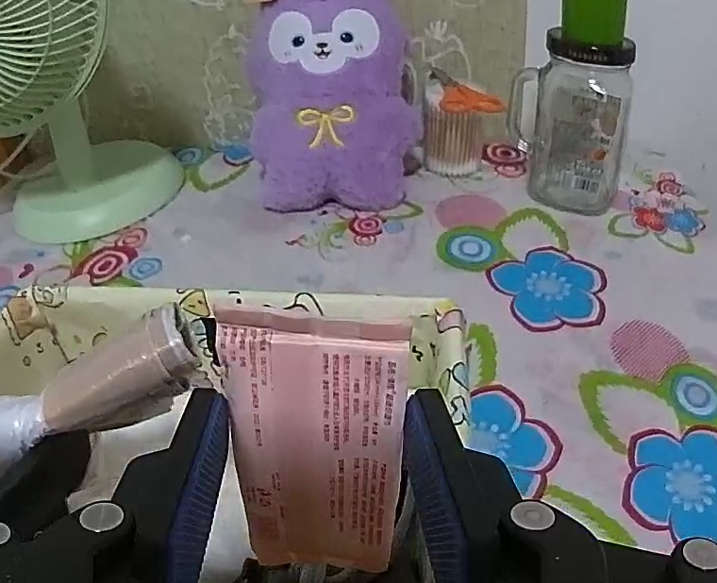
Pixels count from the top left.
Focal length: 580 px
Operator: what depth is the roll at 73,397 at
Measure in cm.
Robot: 12.2 centimetres
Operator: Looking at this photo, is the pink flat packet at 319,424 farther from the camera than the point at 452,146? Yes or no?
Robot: no
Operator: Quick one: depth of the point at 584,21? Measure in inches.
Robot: 14.6 inches
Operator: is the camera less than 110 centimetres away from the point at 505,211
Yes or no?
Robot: yes
